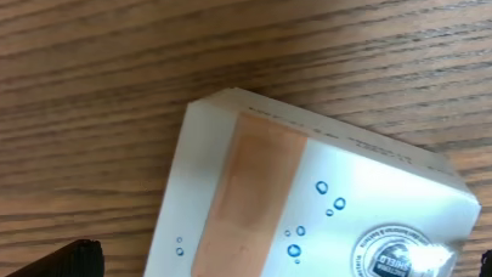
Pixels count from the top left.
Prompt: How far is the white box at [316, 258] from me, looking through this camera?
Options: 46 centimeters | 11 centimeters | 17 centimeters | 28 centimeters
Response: 11 centimeters

